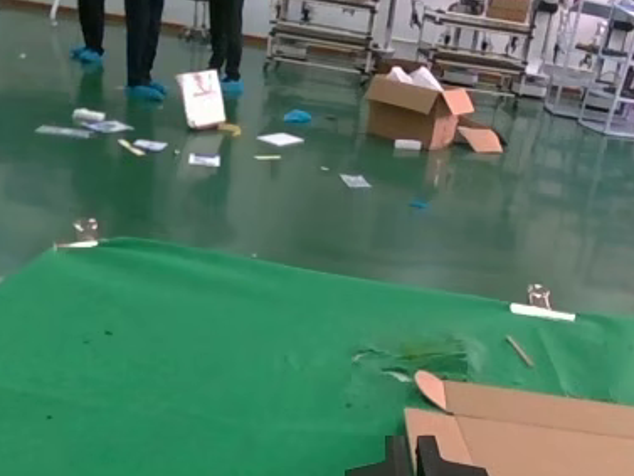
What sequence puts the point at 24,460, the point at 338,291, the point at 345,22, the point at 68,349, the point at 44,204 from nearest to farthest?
the point at 24,460, the point at 68,349, the point at 338,291, the point at 44,204, the point at 345,22

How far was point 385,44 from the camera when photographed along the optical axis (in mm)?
5240

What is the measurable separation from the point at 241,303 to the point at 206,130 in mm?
3124

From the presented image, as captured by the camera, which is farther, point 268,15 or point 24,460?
point 268,15

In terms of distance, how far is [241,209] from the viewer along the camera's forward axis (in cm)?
276.1

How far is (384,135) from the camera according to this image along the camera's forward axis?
13.253 feet

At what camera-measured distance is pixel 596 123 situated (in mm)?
5061

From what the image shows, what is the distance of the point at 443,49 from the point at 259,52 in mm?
1528

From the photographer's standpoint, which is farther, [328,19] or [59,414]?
[328,19]

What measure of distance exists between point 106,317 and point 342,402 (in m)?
0.25

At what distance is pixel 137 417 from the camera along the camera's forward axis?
543 millimetres

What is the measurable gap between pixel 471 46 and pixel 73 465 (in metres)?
5.34

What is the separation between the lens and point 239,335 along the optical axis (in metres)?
0.67

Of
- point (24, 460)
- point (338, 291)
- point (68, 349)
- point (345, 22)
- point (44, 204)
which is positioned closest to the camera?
point (24, 460)

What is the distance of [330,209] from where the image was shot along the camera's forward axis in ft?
9.41

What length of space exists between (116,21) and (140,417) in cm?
539.0

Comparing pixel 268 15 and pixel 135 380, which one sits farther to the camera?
pixel 268 15

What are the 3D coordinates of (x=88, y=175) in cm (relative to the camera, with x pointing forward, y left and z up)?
(283.9, 94.0, 26.1)

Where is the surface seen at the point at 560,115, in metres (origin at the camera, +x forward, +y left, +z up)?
(5.320, -2.042, 1.029)

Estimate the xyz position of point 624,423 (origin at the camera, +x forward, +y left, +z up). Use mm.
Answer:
(538, -261, -157)

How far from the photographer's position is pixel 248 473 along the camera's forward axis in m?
0.50

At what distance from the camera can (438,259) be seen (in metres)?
2.57

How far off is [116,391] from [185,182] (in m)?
2.43
